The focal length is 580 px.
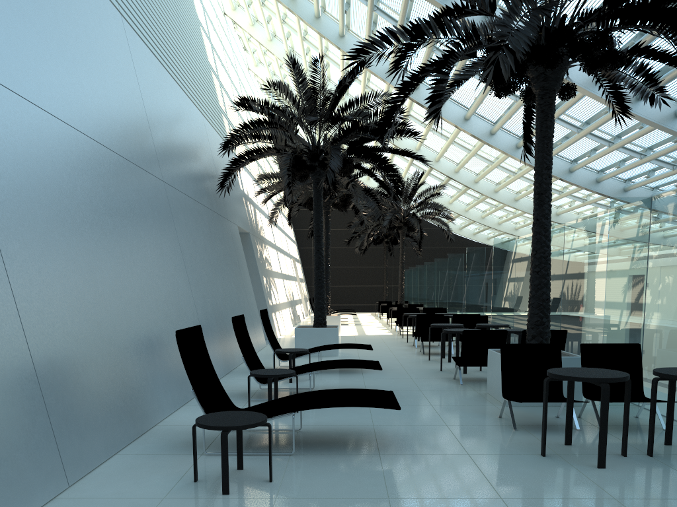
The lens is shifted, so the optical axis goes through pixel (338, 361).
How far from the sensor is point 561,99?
8044 millimetres

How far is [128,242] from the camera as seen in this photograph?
6.90 meters

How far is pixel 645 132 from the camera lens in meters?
14.1

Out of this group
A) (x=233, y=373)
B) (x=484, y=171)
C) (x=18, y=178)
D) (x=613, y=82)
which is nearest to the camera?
(x=18, y=178)

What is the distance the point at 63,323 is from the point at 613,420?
5904 mm

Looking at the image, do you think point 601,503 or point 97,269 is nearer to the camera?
point 601,503

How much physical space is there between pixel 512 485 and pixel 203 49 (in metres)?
16.2

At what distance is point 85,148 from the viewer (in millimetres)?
6234

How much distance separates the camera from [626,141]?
15.1 m

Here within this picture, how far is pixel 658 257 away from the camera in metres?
7.00

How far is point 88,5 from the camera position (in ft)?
24.2

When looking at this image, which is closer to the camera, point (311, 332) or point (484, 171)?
point (311, 332)

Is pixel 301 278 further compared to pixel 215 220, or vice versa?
pixel 301 278

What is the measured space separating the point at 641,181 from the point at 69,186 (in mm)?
17473

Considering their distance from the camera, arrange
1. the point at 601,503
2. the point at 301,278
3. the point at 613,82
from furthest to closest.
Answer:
the point at 301,278 → the point at 613,82 → the point at 601,503

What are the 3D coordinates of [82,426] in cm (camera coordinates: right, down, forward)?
(-215, 56, 485)

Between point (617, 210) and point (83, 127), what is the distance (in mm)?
6358

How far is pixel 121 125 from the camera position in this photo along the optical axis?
7.63 m

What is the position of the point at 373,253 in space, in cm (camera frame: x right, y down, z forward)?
(231, -704, 3772)

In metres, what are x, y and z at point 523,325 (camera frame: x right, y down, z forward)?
(3.95, -0.76, 12.26)

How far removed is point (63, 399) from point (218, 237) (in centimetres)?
827

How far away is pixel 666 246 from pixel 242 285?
31.1 ft

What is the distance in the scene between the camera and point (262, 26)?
79.4 feet
